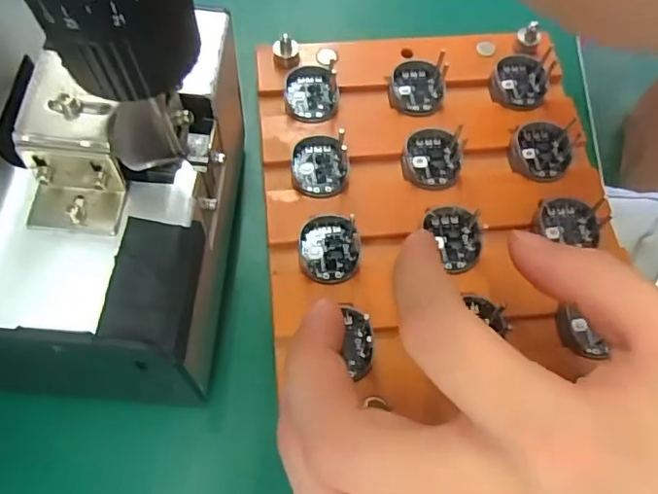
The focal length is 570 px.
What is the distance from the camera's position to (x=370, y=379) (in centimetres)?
21.4

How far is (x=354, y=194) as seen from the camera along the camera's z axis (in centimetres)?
24.9

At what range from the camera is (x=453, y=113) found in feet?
0.878

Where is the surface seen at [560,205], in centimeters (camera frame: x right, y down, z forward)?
(10.0, -1.8, 24.5)

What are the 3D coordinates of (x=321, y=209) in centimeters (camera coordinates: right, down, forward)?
(-0.3, -1.6, 24.4)

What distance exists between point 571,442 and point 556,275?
60 millimetres

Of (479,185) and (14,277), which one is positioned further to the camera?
(479,185)

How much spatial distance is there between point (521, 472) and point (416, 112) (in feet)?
0.566

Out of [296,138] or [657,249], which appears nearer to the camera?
[296,138]

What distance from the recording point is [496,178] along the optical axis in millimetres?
256

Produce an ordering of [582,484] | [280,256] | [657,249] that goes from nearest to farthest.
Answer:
[582,484], [280,256], [657,249]

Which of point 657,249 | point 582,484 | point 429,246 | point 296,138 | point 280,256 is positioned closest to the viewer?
point 582,484

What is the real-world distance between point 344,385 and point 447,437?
30 millimetres

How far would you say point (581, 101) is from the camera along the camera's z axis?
27.2 centimetres

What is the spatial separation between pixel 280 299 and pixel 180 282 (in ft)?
0.235

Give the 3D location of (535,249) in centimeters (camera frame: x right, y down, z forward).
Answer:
(6.8, 0.1, 18.9)

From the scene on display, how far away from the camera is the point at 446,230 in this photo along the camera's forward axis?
0.784 ft

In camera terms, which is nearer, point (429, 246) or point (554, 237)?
point (429, 246)

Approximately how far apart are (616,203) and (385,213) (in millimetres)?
287

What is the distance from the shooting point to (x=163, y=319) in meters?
0.153

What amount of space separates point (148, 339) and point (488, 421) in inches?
3.56

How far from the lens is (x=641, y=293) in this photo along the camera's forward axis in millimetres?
171

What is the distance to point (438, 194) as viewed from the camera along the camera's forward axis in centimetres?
25.0
